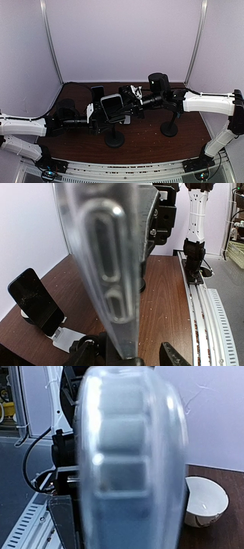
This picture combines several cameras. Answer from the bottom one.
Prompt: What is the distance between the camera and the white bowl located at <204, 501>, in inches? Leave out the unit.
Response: 18.6

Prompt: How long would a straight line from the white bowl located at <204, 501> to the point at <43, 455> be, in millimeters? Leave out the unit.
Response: 461

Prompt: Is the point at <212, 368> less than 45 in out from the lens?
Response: Yes

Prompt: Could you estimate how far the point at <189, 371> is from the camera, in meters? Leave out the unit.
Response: 0.574

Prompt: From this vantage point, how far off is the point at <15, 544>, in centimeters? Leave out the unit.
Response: 39.3

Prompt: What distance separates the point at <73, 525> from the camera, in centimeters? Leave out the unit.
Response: 14.6

